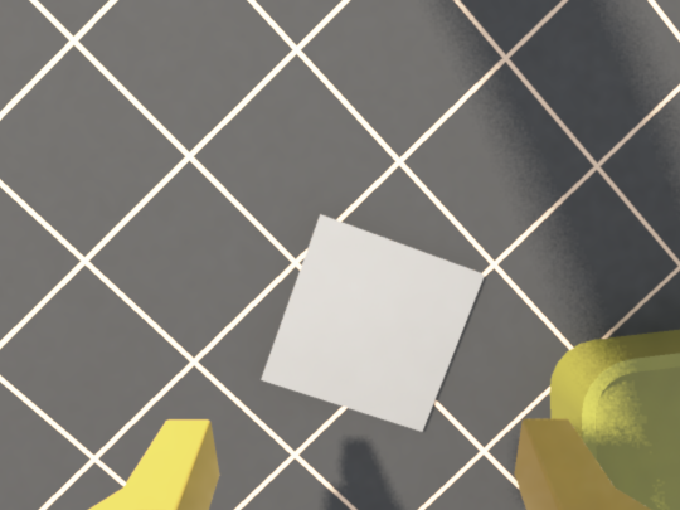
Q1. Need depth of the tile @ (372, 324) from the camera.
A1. around 204 mm

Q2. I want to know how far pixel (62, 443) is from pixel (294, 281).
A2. around 110 mm

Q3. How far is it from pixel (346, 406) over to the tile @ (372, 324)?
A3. around 34 mm

